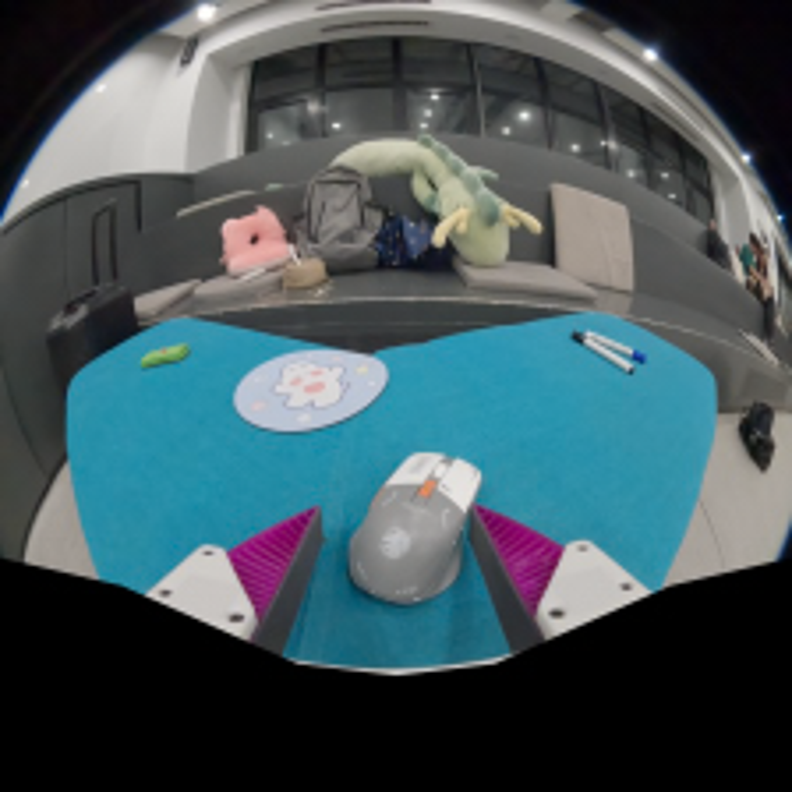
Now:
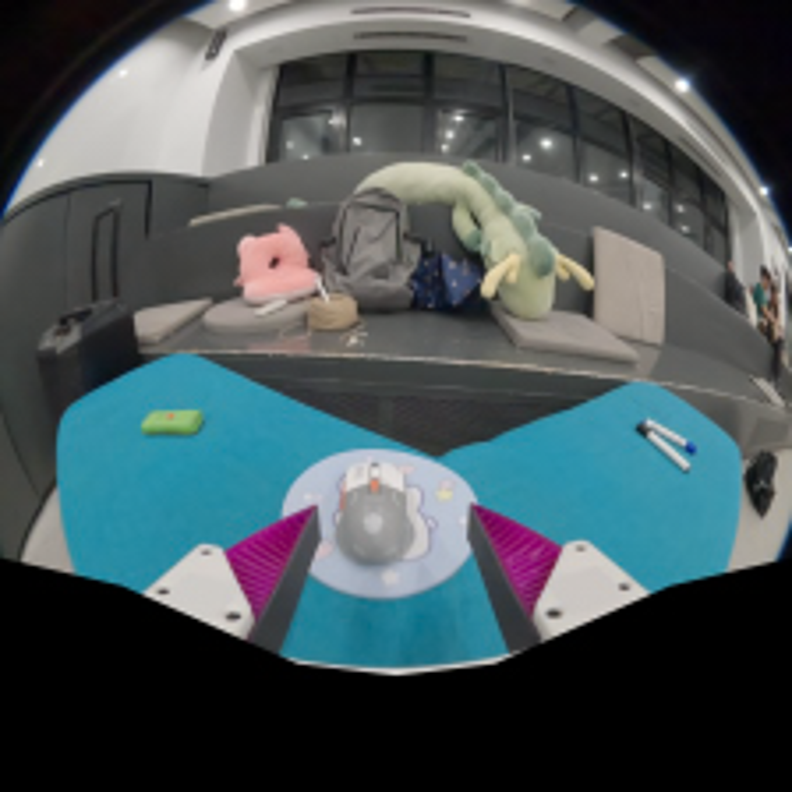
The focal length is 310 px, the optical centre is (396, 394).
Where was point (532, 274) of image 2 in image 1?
[481, 224]
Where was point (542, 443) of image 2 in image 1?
[465, 343]
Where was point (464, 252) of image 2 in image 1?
[423, 213]
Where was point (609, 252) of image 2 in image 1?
[568, 205]
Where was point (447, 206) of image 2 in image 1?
[406, 175]
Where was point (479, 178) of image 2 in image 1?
[432, 147]
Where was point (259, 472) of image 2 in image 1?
[227, 371]
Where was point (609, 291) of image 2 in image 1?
[571, 241]
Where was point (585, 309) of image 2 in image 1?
[549, 260]
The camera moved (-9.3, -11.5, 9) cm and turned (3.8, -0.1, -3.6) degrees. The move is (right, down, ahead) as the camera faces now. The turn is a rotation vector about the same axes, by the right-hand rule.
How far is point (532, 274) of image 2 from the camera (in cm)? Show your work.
Same point in image 1: (481, 224)
Lens distortion: too large to triangulate
Depth: about 80.7 cm
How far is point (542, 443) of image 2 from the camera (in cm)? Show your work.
Same point in image 1: (465, 343)
Lens distortion: too large to triangulate
Depth: about 40.8 cm
